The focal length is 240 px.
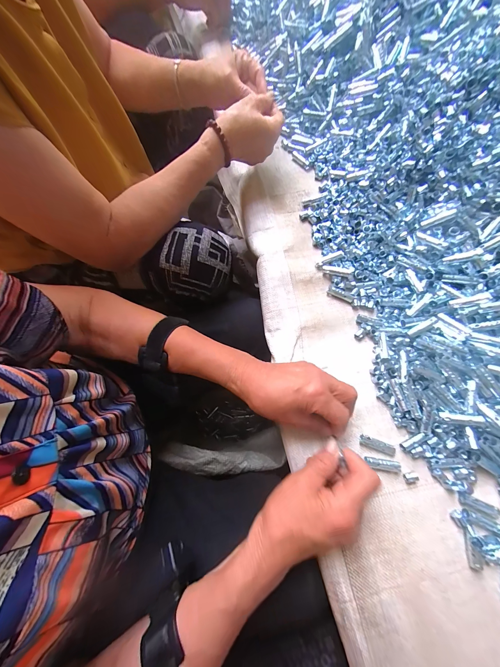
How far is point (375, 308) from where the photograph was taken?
0.35 metres

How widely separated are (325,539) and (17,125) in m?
0.47

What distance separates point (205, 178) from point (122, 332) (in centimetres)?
25.0

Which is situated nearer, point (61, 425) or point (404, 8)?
point (61, 425)

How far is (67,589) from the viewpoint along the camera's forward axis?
19.1cm

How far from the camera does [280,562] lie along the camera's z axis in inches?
8.33

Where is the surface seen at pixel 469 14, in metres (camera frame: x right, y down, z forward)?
(0.310, -0.452, 0.347)

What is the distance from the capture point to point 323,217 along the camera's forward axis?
39.2cm

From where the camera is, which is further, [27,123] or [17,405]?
[27,123]

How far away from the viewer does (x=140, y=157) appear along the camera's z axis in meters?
0.53

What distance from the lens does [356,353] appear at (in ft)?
1.10

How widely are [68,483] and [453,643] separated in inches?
15.75

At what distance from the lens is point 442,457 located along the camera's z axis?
0.929 feet

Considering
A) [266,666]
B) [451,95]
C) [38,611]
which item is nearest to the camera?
[38,611]

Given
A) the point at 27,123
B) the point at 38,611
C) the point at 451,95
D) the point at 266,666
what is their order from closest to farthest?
the point at 38,611 → the point at 27,123 → the point at 266,666 → the point at 451,95

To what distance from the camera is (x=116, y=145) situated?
0.52 m

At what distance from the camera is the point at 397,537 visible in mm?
267

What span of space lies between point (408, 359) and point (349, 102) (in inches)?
16.67

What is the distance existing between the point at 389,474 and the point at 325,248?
313mm

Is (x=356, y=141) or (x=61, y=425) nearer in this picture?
(x=61, y=425)

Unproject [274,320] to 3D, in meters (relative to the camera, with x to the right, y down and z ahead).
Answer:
(0.035, -0.019, 0.353)

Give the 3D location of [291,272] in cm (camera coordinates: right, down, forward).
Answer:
(6.2, -9.0, 36.4)

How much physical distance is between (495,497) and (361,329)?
0.24 m
